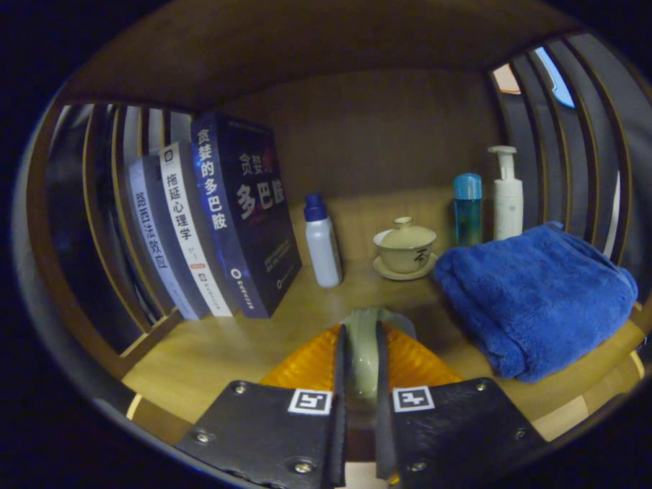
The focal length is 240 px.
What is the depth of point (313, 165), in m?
0.347
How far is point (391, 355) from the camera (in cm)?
9.8
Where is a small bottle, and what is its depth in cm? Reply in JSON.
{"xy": [319, 230], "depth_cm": 28.0}
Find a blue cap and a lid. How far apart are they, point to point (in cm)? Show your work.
Blue cap: at (467, 183), depth ≈ 26.6 cm
Lid: at (410, 235), depth ≈ 28.4 cm
Difference in the image plane ≈ 10.4 cm
Depth difference = 28.4 - 26.6 = 1.8 cm
Straight-line distance = √(difference in the image plane² + depth difference²) = √(10.4² + 1.8²) = 10.6 cm
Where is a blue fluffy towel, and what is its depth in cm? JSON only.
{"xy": [541, 295], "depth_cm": 13.7}
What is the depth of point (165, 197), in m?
0.201
